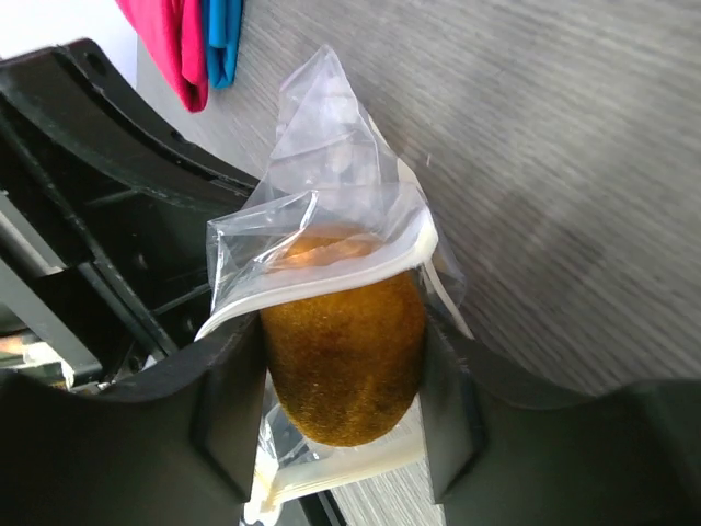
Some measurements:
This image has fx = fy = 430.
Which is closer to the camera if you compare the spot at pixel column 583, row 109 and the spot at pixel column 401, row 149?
spot at pixel column 583, row 109

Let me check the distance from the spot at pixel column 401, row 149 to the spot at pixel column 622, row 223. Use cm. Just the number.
7.8

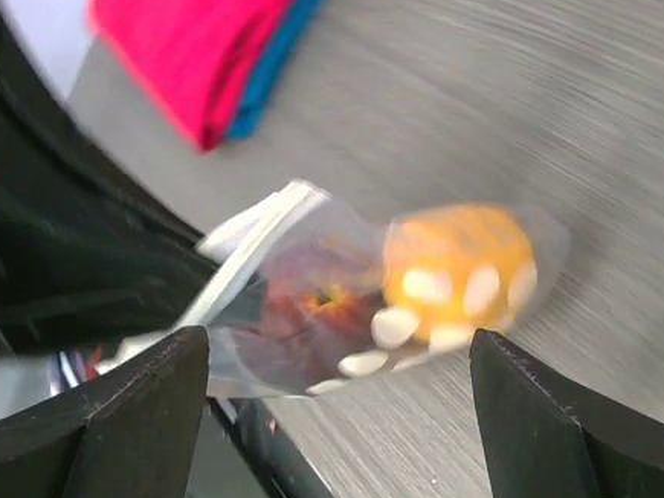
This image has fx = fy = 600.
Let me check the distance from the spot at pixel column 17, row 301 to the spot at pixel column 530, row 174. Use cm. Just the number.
23.2

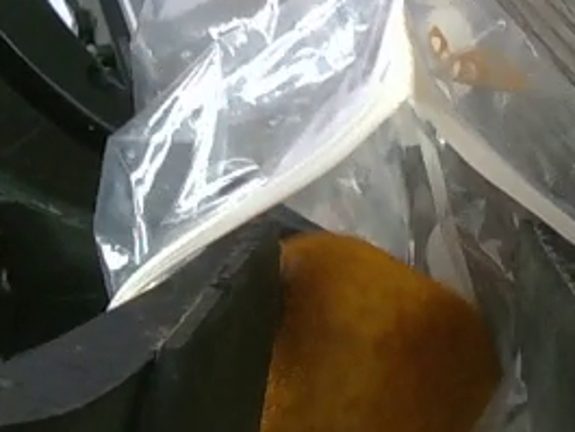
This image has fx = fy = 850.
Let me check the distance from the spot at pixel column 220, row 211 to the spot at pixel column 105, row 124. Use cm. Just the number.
5.5

